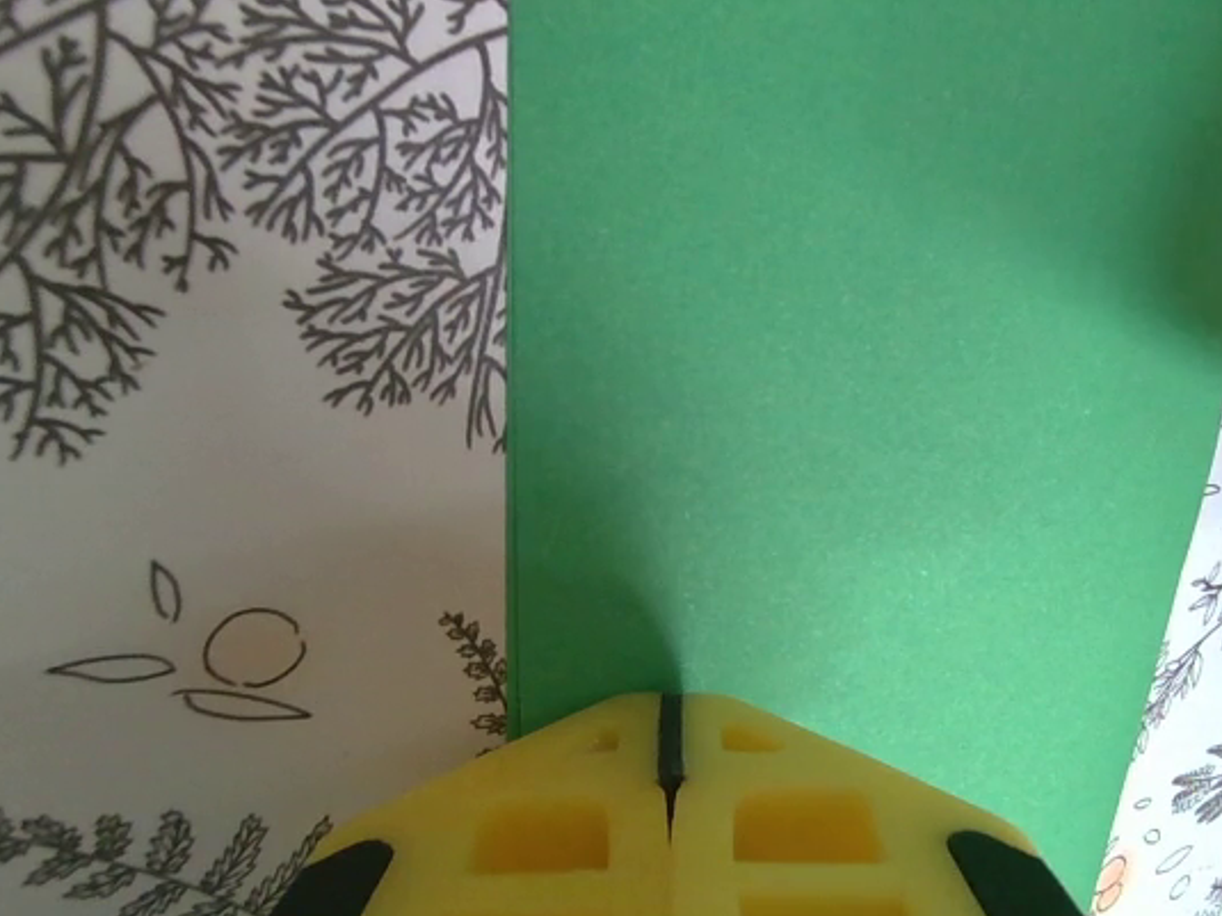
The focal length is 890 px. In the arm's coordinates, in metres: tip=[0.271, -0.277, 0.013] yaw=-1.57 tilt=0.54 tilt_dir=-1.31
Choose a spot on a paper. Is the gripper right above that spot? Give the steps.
Paper: at (211, 90)
Where the gripper would land: (662, 730)
Error right in the picture ≈ -0.033 m
Error up in the picture ≈ 0.065 m
Picture right, in the arm's axes = (cos(yaw), sin(yaw)) = (cos(-1.57), sin(-1.57)) = (0.001, -1.000)
Picture up, in the arm's axes = (-sin(yaw), cos(yaw)) = (1.000, 0.001)
Move = error right × picture right + error up × picture up = -0.033 × (0.001, -1.000) + 0.065 × (1.000, 0.001) = (0.065, 0.033) m
New position = tip + move = (0.271, -0.277) + (0.065, 0.033) = (0.336, -0.244) m
Length of the move = √(0.065² + 0.033²) = 0.073 m
Lined up (within 0.02 m)? 0.073 ≥ 0.02, so no
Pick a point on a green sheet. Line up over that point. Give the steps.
Green sheet: at (896, 165)
Where the gripper would land: (662, 730)
Error right in the picture ≈ 0.026 m
Error up in the picture ≈ 0.057 m
Picture right, in the arm's axes = (cos(yaw), sin(yaw)) = (cos(-1.57), sin(-1.57)) = (0.001, -1.000)
Picture up, in the arm's axes = (-sin(yaw), cos(yaw)) = (1.000, 0.001)
Move = error right × picture right + error up × picture up = 0.026 × (0.001, -1.000) + 0.057 × (1.000, 0.001) = (0.057, -0.026) m
New position = tip + move = (0.271, -0.277) + (0.057, -0.026) = (0.328, -0.303) m
Length of the move = √(0.057² + (-0.026)²) = 0.063 m
Lined up already (within 0.02 m)? 0.063 ≥ 0.02, so no
